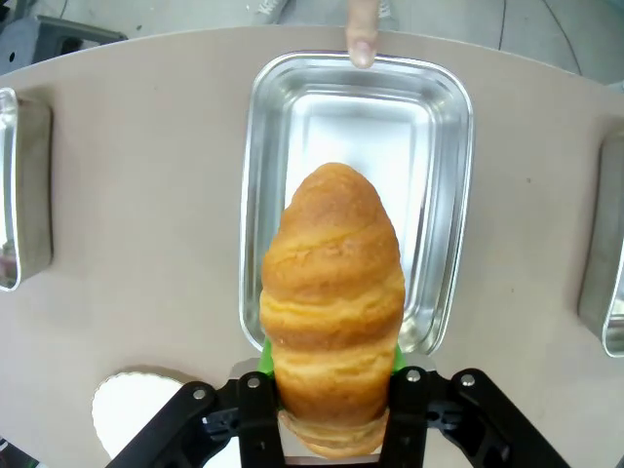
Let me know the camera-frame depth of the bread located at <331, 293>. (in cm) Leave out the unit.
9.8
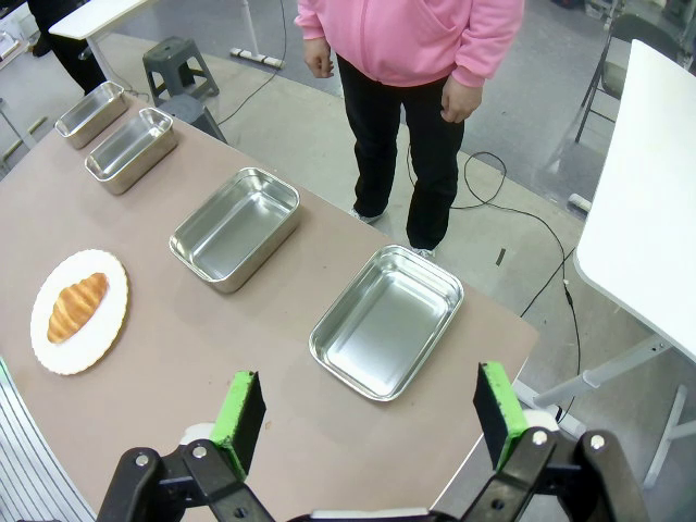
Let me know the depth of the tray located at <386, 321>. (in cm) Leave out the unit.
52.1
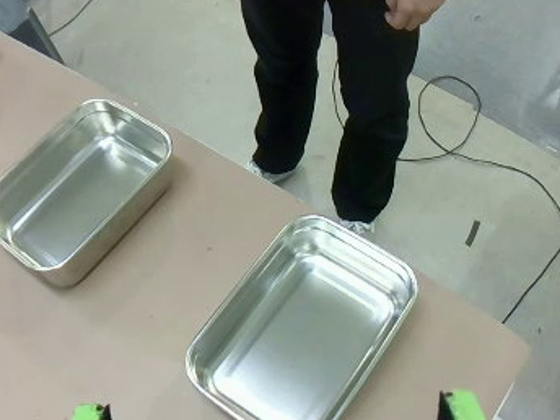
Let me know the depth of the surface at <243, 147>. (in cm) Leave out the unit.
179.9
